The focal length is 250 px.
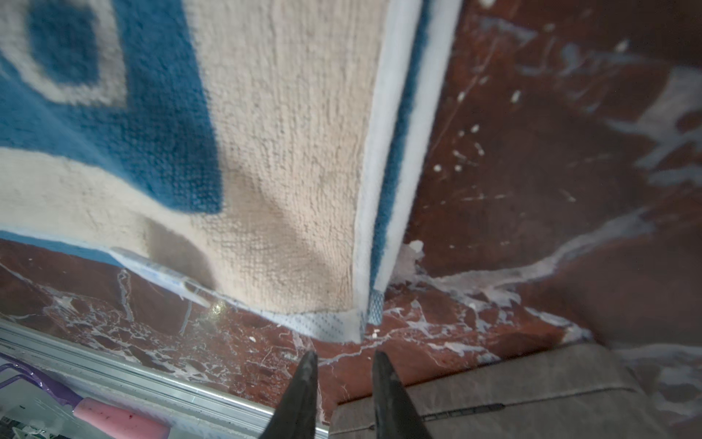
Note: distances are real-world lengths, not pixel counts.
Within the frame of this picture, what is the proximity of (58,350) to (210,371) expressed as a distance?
7.25 inches

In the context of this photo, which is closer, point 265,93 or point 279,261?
point 265,93

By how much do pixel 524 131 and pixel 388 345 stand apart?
106 millimetres

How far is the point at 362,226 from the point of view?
78 millimetres

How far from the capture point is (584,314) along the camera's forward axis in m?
0.09

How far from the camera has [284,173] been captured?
0.242 feet

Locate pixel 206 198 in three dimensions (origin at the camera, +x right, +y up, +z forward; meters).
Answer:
(-0.042, 0.006, 0.076)

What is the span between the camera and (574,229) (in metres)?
0.08

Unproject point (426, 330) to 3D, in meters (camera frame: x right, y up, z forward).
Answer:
(0.039, -0.048, 0.115)

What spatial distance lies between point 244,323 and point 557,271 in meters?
0.15

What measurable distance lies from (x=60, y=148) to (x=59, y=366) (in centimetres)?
32.4

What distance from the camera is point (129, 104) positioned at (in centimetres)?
6.3

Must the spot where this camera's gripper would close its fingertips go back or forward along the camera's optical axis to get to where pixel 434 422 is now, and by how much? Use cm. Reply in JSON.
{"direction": "forward", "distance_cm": 2.4}

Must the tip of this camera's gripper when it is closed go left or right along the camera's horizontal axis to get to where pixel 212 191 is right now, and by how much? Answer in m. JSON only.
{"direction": "left", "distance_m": 0.039}

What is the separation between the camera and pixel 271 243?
83 millimetres

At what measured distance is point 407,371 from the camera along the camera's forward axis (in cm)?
13.5

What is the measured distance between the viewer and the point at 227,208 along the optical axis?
78 millimetres

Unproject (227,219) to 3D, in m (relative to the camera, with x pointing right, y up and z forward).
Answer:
(-0.037, 0.000, 0.079)

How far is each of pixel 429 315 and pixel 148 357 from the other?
22.9cm

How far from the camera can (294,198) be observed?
0.255 ft

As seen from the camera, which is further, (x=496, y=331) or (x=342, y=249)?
(x=496, y=331)

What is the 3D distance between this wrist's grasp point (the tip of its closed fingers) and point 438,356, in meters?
0.06

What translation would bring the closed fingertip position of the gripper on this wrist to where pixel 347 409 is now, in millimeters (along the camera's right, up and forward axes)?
(5, -66, 68)

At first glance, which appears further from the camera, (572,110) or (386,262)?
(386,262)

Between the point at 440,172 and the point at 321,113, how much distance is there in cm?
3.9
